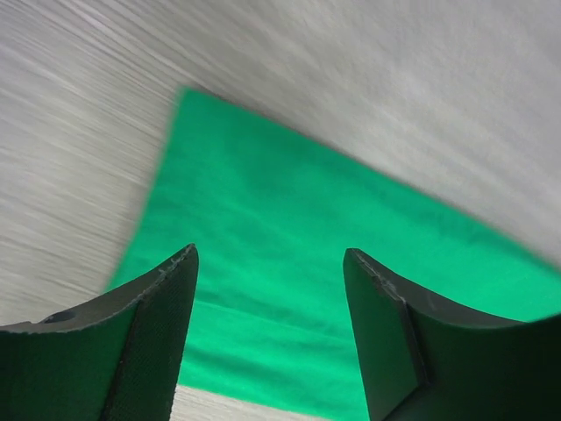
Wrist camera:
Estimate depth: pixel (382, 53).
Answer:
It's 0.182 m away.
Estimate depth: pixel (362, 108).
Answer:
It's 0.192 m away.
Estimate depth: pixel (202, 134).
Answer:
It's 0.188 m away.
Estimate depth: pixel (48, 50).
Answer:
It's 0.165 m away.
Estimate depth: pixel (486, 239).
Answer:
It's 0.234 m away.
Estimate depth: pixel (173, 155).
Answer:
It's 0.191 m away.
